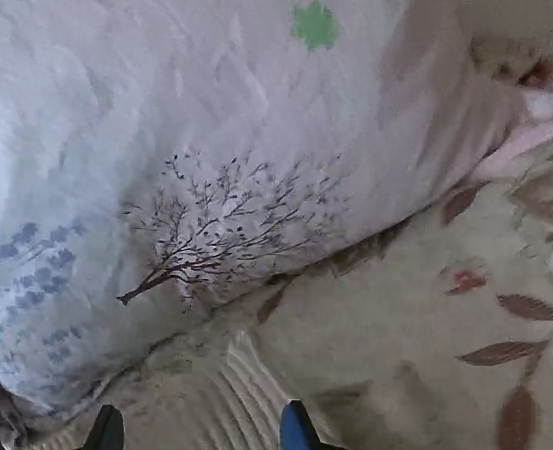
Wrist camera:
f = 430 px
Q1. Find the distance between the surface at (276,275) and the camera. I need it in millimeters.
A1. approximately 281 mm

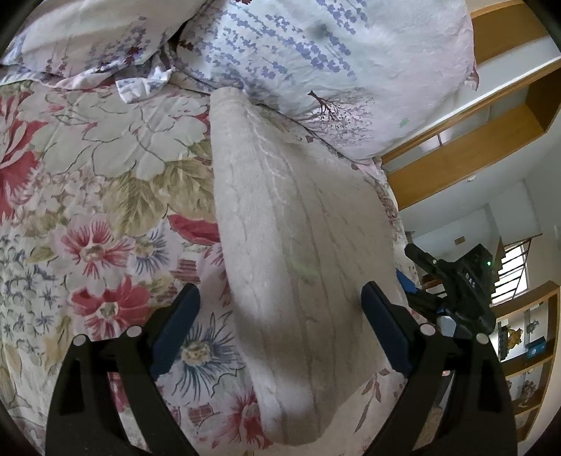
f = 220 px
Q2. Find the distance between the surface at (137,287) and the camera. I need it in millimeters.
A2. approximately 97 mm

